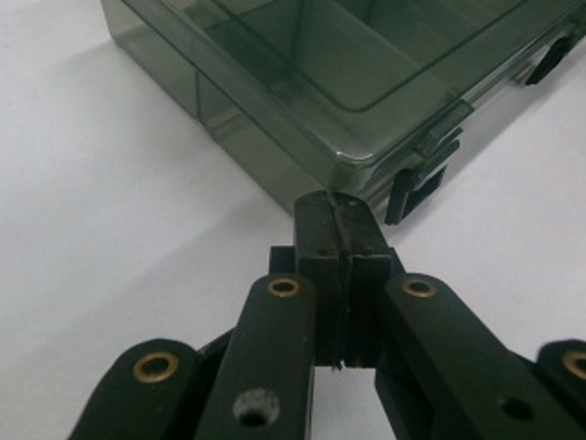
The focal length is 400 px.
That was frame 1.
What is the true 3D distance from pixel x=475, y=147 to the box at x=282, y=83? The distance is about 101 mm.
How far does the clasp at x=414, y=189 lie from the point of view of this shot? 126 mm, roughly.
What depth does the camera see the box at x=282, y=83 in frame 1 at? About 107 mm from the camera.
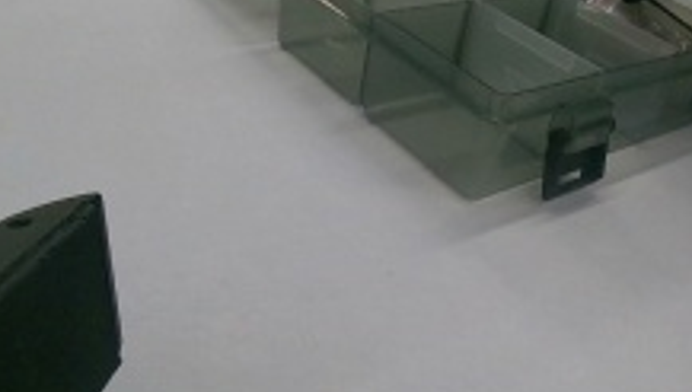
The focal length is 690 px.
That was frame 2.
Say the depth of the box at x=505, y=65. Estimated at 256 mm.
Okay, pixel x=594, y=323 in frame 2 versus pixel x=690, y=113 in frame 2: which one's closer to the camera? The nearer one is pixel x=594, y=323 in frame 2.
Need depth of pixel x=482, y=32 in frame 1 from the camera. 136 mm or so.
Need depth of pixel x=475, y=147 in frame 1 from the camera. Somewhere near 169 mm.
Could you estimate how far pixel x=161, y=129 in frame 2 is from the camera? Somewhere near 238 mm.
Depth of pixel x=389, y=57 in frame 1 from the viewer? Looks like 122 mm.
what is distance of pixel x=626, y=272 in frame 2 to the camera Approximately 208 mm.
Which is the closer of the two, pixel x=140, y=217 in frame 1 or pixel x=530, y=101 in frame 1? Pixel x=140, y=217 in frame 1, I think.
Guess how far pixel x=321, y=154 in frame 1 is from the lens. The camera is 100 mm from pixel x=321, y=154 in frame 1.
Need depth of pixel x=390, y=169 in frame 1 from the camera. 114 mm.
